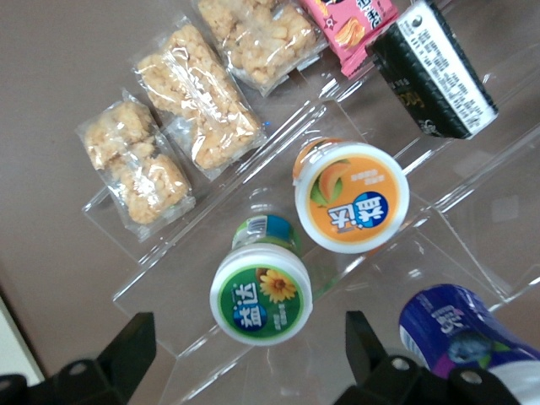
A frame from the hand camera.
In which lateral direction, left or right, does the blue-lidded canister located at [449, 328] sit relative to the gripper?
=> Right.
What is the distance between the camera and the blue-lidded canister located at [449, 328]? No need to be exact.
=> 16 cm.
